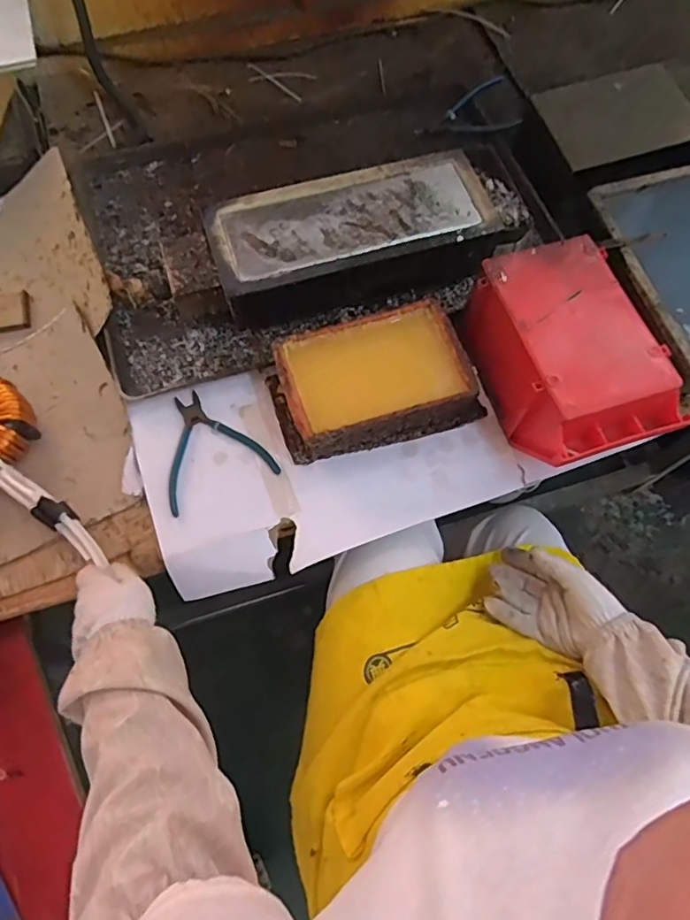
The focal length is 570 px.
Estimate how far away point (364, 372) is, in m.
0.621
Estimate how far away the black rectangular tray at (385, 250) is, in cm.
72.2
